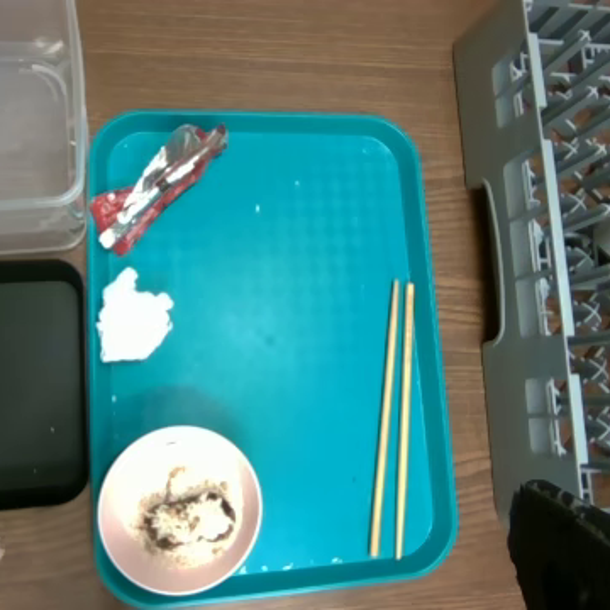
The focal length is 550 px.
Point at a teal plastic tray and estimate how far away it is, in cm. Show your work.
Position in the image: (277, 251)
Edge pixels: (90, 362), (439, 343)
Apparent size = √((439 − 90)² + (362 − 343)²) = 350 px
Actual size ≈ 30.4 cm
Depth = focal length × actual size / apparent size = 550 × 30.4 / 350 = 47.8 cm
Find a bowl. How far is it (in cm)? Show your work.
Position in the image: (187, 448)
Edge pixels: (121, 569), (240, 451)
Apparent size = √((240 − 121)² + (569 − 451)²) = 168 px
Actual size ≈ 12.0 cm
Depth = focal length × actual size / apparent size = 550 × 12.0 / 168 = 39.3 cm
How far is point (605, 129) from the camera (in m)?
0.56
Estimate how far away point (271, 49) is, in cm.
53.2
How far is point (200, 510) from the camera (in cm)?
41.9
